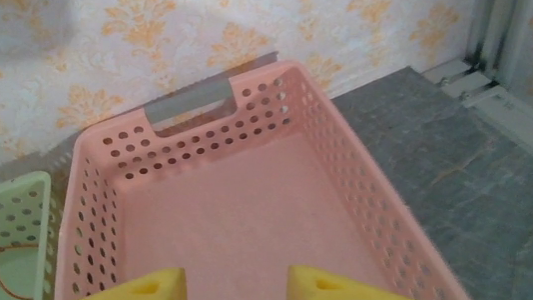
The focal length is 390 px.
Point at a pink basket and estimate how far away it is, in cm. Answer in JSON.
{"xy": [266, 188], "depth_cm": 35.3}
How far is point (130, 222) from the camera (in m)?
0.358
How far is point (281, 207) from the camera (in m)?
0.336
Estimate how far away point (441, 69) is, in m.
0.448
